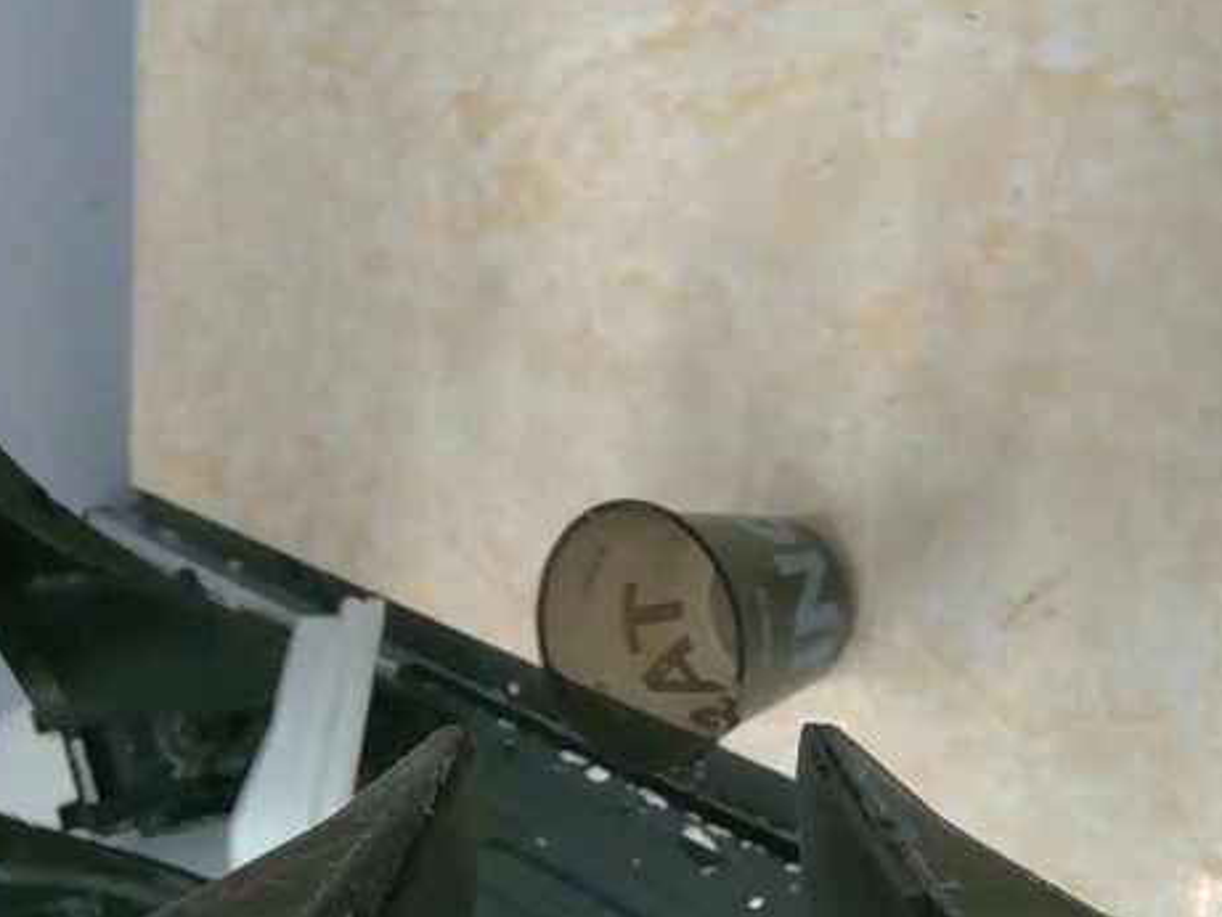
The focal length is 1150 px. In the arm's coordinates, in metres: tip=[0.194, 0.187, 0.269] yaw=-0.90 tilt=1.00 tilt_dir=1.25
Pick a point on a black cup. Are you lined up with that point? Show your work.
Black cup: at (695, 602)
Spot straight below the gripper: (1195, 604)
Offset right in the image: about -0.138 m
Offset up in the image: about -0.004 m
Image right, in the arm's axes = (cos(yaw), sin(yaw)) = (cos(-0.90), sin(-0.90)) = (0.622, -0.783)
Image up, in the arm's axes = (-sin(yaw), cos(yaw)) = (0.783, 0.622)
Move = offset right * image right + offset up * image up = -0.138 * (0.622, -0.783) + (-0.004) * (0.783, 0.622) = (-0.089, 0.106) m
New position = tip + move = (0.194, 0.187) + (-0.089, 0.106) = (0.105, 0.293) m
Distance to move = sqrt((-0.089)^2 + 0.106^2) = 0.138 m
Lined up (within 0.02 m)? 0.138 >= 0.02, so no
